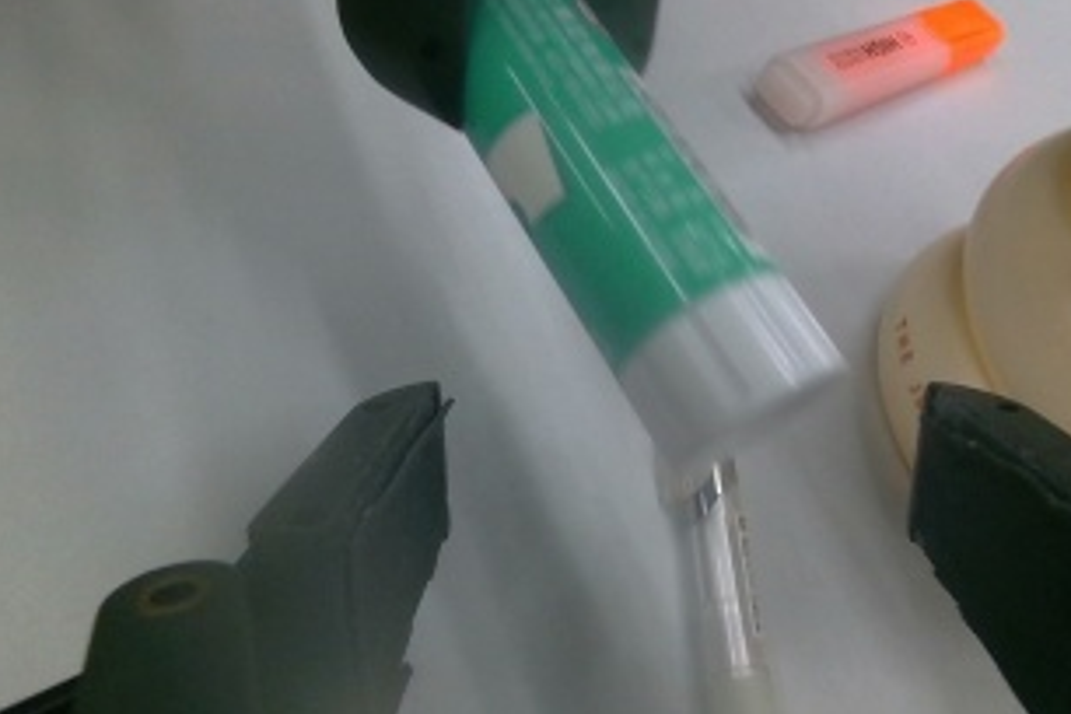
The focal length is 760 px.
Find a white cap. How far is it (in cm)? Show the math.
Location: (733, 362)
Edge pixels: (645, 421), (808, 313)
Span in pixels = sqrt((808 - 645)^2 + (421 - 313)^2) = 196 px
Physical span ≈ 2.3 cm
Distance from the camera = focal length * physical span / span in pixels = 760 * 2.3 / 196 = 8.9 cm
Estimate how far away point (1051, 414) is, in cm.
13.8
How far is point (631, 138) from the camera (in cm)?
9.3
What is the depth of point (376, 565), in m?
0.071
